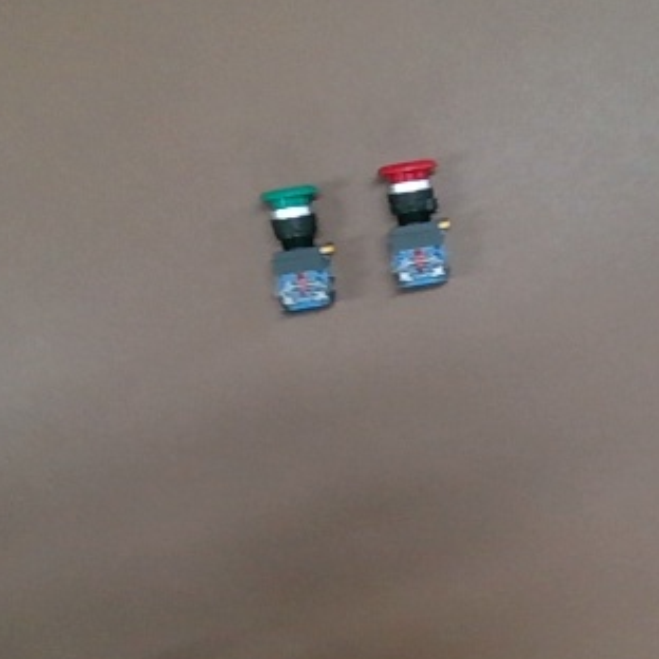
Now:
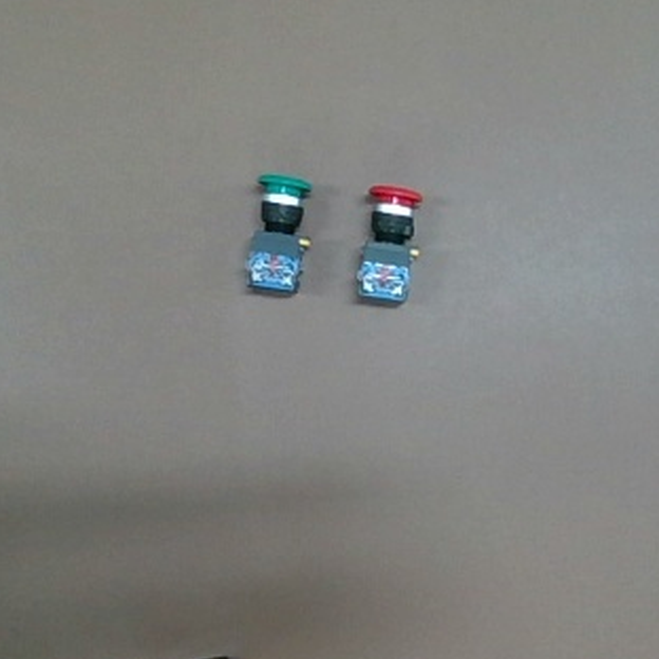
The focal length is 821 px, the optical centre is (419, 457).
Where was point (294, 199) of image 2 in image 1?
[303, 208]
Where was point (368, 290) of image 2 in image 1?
[407, 280]
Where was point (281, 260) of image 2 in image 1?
[309, 276]
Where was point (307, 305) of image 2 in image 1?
[348, 311]
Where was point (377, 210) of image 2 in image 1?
[391, 192]
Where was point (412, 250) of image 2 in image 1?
[441, 223]
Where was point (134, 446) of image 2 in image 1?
[222, 500]
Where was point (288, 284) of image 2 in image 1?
[323, 298]
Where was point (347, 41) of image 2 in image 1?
[308, 15]
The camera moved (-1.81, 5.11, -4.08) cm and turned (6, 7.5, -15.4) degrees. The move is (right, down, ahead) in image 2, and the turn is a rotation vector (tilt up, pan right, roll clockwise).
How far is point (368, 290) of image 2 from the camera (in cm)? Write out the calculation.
In image 1: (407, 280)
Lens distortion: small
With the camera's turn undone = (407, 280) rotated by (-6, -7.5, 15.4) degrees = (337, 355)
Disparity in y = 355 - 290 = 65 px
Pixels from centre = 355 - 457 = -102 px
Depth = (focal length * move down - pixels from centre * move ahead) / disparity = (821 * 5.11 - (-102) * (-4.08)) / 65 = (4195.31 - 416.16) / 65 = 3779.15 / 65 = 58.1 cm
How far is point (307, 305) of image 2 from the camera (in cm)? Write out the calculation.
In image 1: (348, 311)
Lens distortion: small
With the camera's turn undone = (348, 311) rotated by (-6, -7.5, 15.4) degrees = (271, 368)
Disparity in y = 368 - 305 = 63 px
Pixels from centre = 368 - 457 = -89 px
Depth = (focal length * move down - pixels from centre * move ahead) / disparity = (821 * 5.11 - (-89) * (-4.08)) / 63 = (4195.31 - 363.12) / 63 = 3832.19 / 63 = 60.8 cm
